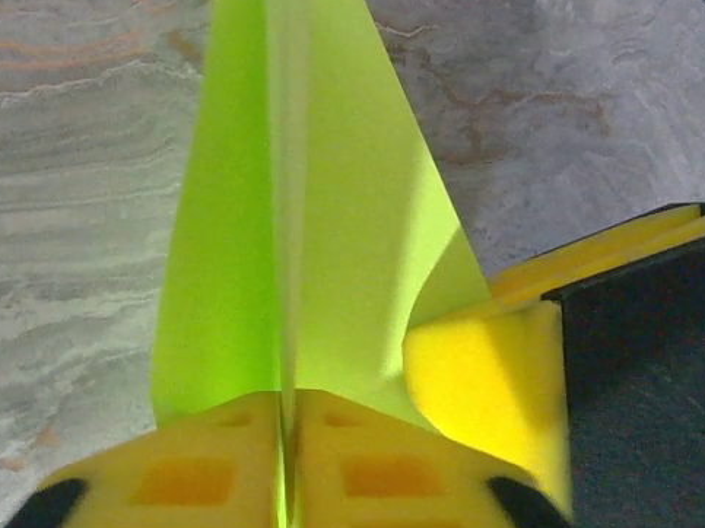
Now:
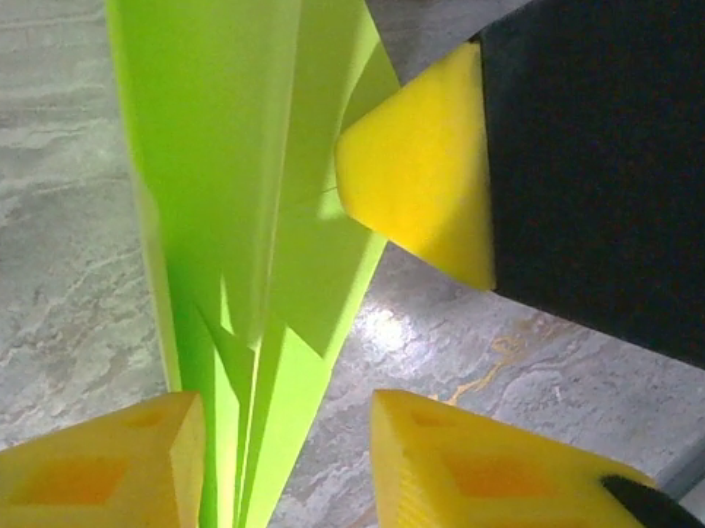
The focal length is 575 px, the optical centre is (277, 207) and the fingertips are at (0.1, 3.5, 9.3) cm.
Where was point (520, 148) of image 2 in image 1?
[597, 398]
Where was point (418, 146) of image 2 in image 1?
[497, 375]
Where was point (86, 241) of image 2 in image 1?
[146, 405]
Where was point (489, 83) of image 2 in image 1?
[570, 341]
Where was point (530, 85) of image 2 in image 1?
[608, 347]
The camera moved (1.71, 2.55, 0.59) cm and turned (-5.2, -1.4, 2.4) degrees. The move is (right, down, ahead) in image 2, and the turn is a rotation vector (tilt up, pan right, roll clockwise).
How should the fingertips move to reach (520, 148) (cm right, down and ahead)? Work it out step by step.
Same point in image 1: (597, 398)
Lens distortion: small
Corrected for the turn = (597, 398) rotated by (5.2, 1.4, -2.4) degrees = (614, 330)
Disparity in y = 330 − 148 = 182 px
Pixels from centre = 330 − 207 = 123 px
Depth = (focal length × move down − pixels from centre × move ahead) / disparity = (575 × 2.55 − 123 × 0.59) / 182 = (1466.25 − 72.57) / 182 = 1393.68 / 182 = 7.7 cm
Right of the camera = (x − centre x) × depth / focal length = (520 − 277) × 7.7 / 575 = 3.3 cm
Down from the camera = (y − centre y) × depth / focal length = (148 − 207) × 7.7 / 575 = -0.8 cm
Offset = (right, down, depth) − fingertips = (3.3, -0.8, 7.7) − (0.1, 3.5, 9.3) = (3.2, -4.3, -1.6) cm
Between the fingers? no
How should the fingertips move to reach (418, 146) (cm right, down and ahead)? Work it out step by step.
Same point in image 1: (497, 375)
Lens distortion: small
Corrected for the turn = (497, 375) rotated by (5.2, 1.4, -2.4) degrees = (514, 312)
Disparity in y = 312 − 146 = 166 px
Pixels from centre = 312 − 207 = 105 px
Depth = (focal length × move down − pixels from centre × move ahead) / disparity = (575 × 2.55 − 105 × 0.59) / 166 = (1466.25 − 61.95) / 166 = 1404.3 / 166 = 8.5 cm
Right of the camera = (x − centre x) × depth / focal length = (418 − 277) × 8.5 / 575 = 2.1 cm
Down from the camera = (y − centre y) × depth / focal length = (146 − 207) × 8.5 / 575 = -0.9 cm
Offset = (right, down, depth) − fingertips = (2.1, -0.9, 8.5) − (0.1, 3.5, 9.3) = (2.0, -4.4, -0.8) cm
Between the fingers? no
